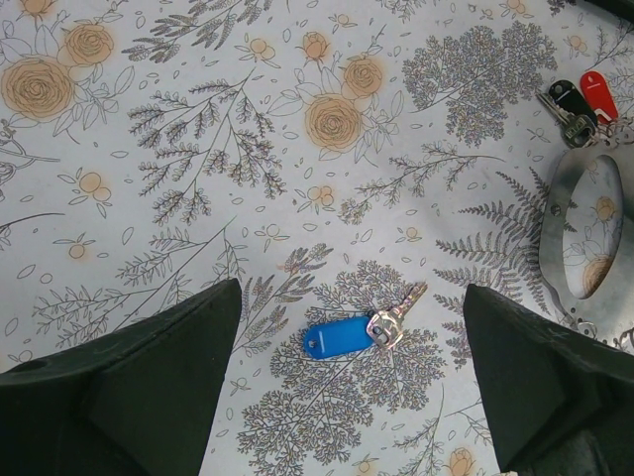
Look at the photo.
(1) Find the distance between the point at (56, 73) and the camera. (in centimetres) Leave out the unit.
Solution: 28
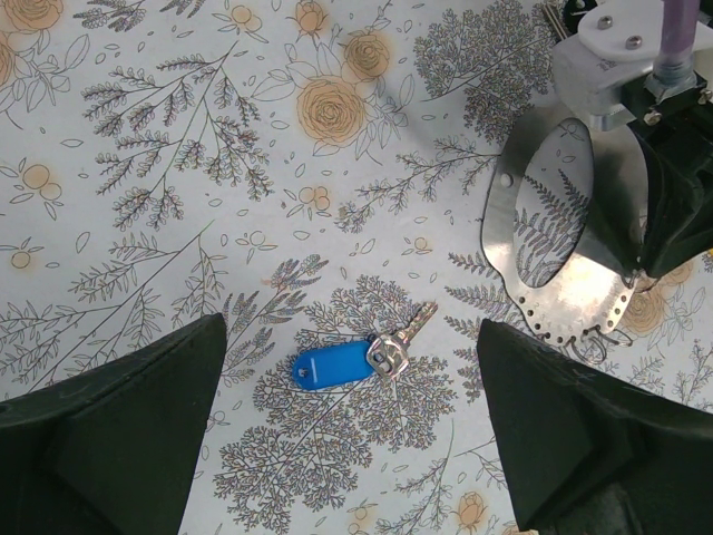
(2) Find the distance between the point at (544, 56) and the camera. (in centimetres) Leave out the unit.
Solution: 31
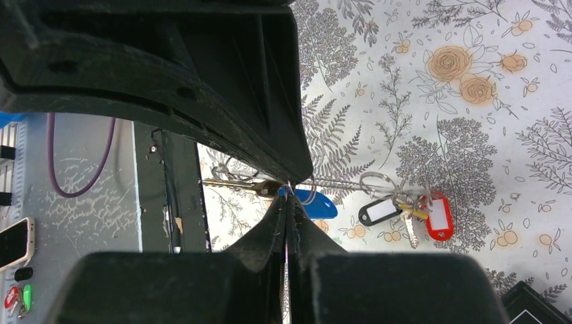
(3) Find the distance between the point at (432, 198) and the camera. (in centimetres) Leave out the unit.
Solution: 29
